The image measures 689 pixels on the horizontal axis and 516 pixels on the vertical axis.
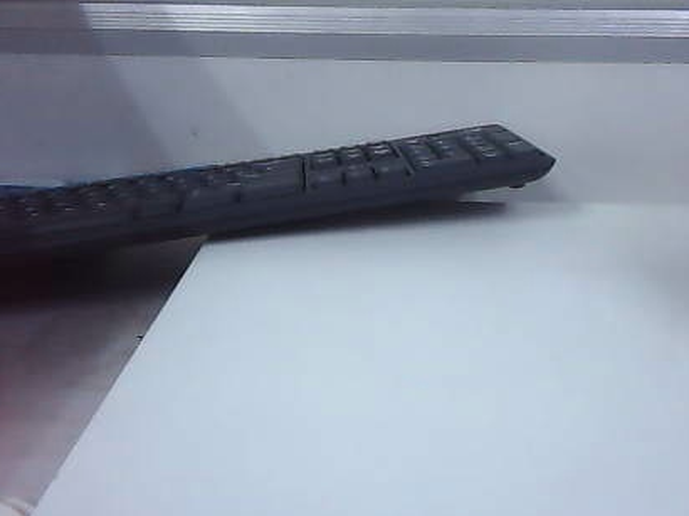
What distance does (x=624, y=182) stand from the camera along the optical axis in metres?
0.567

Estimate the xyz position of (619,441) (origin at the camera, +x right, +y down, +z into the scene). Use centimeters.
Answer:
(10.5, 7.0, 28.1)

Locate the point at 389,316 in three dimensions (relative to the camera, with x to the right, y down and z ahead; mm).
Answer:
(22, 29, 374)

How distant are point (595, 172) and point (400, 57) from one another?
0.169 metres

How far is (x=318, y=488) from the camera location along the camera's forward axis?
0.267 metres

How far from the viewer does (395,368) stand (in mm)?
332

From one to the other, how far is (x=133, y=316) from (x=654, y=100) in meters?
0.384

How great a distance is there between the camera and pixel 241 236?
1.536 feet

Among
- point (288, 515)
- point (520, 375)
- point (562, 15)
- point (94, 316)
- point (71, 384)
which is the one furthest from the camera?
point (562, 15)

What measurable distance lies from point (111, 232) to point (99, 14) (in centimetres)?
19.9

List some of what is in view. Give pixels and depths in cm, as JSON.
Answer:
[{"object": "keyboard", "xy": [219, 194], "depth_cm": 46.8}]

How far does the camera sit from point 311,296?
1.297 feet

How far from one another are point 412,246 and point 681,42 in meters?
0.249

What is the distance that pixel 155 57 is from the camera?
0.572 m

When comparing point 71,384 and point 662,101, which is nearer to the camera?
point 71,384

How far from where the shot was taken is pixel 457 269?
0.418m

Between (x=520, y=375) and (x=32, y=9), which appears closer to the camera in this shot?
(x=520, y=375)

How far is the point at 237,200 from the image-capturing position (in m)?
0.459
